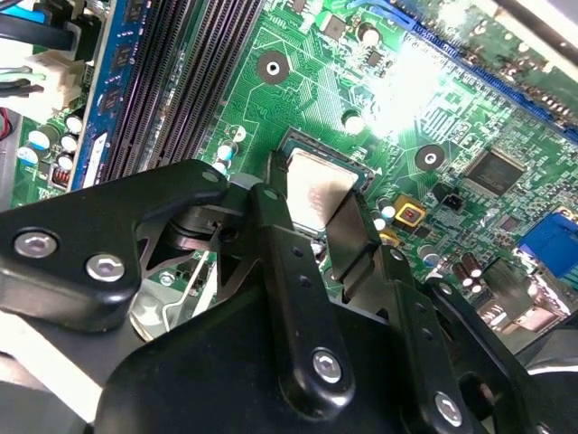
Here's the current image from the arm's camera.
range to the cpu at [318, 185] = 151 millimetres
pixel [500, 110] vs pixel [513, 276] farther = Pixel [513, 276]
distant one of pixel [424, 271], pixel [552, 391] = Pixel [424, 271]
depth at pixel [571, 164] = 151 millimetres
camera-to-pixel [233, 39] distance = 124 millimetres
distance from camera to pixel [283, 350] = 66 millimetres
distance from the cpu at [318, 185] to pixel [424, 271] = 79 millimetres
